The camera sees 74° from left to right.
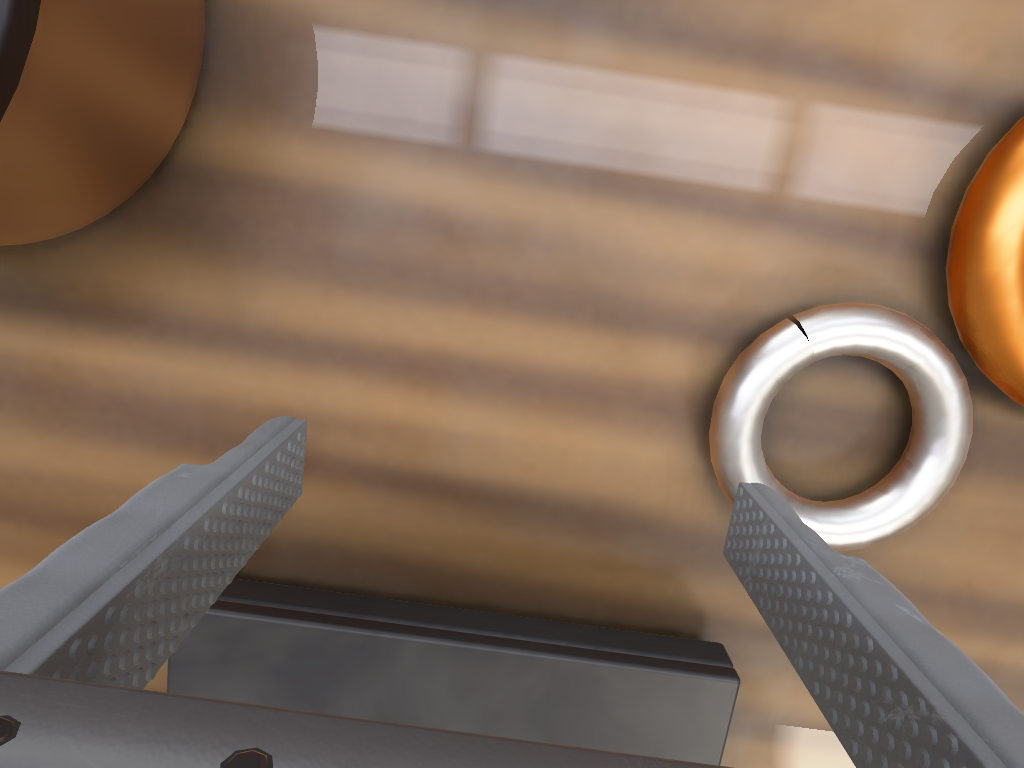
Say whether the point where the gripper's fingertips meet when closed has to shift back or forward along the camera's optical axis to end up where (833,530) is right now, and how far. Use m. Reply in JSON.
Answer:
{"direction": "forward", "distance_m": 0.033}

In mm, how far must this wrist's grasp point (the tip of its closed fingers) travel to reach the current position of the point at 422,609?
78

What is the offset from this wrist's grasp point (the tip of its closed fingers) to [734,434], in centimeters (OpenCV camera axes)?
(7.3, -1.4, 2.5)

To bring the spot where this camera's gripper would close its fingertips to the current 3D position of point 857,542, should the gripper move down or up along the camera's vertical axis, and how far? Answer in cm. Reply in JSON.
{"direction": "down", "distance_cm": 2.4}

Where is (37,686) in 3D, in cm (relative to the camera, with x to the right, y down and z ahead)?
(-4.9, 3.1, 7.0)

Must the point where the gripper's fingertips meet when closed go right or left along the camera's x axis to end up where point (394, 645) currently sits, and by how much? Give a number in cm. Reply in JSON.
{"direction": "left", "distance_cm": 4.3}

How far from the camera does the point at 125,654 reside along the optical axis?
111 mm

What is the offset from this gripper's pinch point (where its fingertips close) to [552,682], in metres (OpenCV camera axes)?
(0.012, 0.073, 0.033)

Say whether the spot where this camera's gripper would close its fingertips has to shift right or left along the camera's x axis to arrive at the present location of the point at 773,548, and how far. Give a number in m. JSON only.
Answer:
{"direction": "right", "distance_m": 0.064}

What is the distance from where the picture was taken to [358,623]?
0.781 feet

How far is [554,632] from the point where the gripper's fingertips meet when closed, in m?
0.07

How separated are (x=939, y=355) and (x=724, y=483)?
8.1 cm

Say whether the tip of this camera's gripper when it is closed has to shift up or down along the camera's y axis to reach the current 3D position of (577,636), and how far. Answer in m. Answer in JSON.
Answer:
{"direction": "down", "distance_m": 0.061}

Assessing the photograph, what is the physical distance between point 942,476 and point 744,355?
80 mm

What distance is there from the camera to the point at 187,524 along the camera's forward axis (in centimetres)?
13.0

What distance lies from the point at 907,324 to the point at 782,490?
69 mm

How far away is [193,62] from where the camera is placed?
21.5cm

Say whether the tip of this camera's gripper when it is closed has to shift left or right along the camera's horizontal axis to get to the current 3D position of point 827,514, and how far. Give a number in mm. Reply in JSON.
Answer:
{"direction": "right", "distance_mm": 109}

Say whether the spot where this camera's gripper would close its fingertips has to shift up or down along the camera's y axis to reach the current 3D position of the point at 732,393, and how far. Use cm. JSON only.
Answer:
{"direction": "up", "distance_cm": 2.8}

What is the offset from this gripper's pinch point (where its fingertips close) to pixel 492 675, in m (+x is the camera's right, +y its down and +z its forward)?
(-0.009, 0.070, 0.032)
